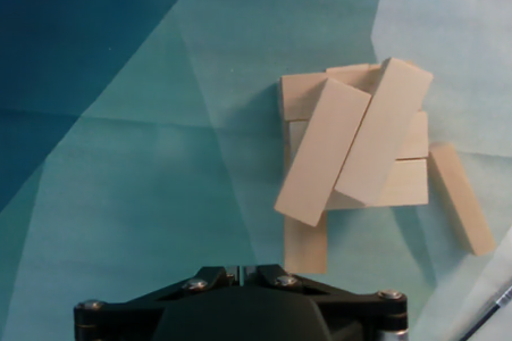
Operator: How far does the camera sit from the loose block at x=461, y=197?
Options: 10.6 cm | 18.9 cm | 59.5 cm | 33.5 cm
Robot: 33.5 cm
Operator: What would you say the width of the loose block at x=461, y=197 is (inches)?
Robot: 0.8 in
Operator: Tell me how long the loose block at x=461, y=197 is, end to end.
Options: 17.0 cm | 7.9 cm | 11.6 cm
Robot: 7.9 cm
